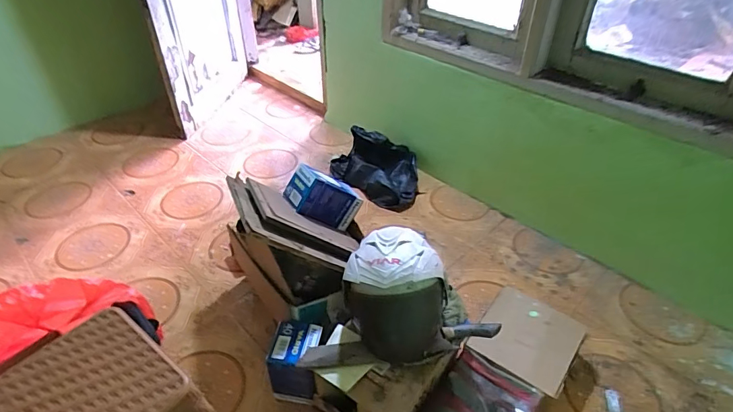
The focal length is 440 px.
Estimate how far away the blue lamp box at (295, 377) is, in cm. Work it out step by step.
Endpoints: (297, 321), (287, 401)
Real size ≈ 21.5 cm
Apparent size = sqrt((297 - 287)^2 + (401 - 321)^2) = 81 px
Distance = focal length * real size / apparent size = 440 * 21.5 / 81 = 116.8 cm
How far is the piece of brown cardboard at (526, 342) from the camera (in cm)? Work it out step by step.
Endpoints: (485, 311), (572, 364)
Real size ≈ 28.0 cm
Apparent size = sqrt((572 - 485)^2 + (364 - 311)^2) = 102 px
Distance = focal length * real size / apparent size = 440 * 28.0 / 102 = 120.8 cm
